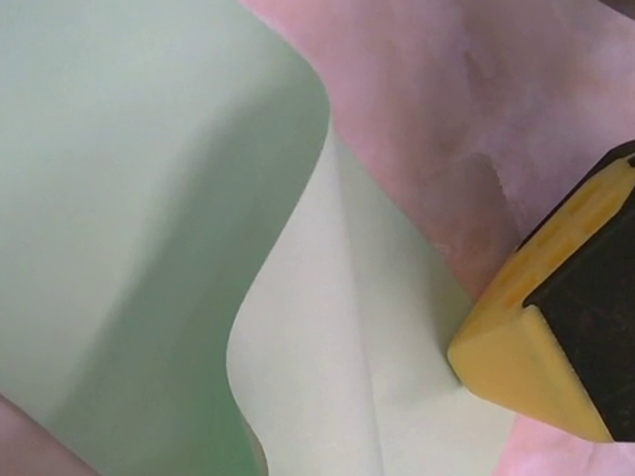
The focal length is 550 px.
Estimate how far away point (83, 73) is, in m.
0.111
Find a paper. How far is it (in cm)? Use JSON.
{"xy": [73, 159], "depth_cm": 11.0}
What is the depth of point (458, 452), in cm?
15.1
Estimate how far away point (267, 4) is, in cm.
13.1
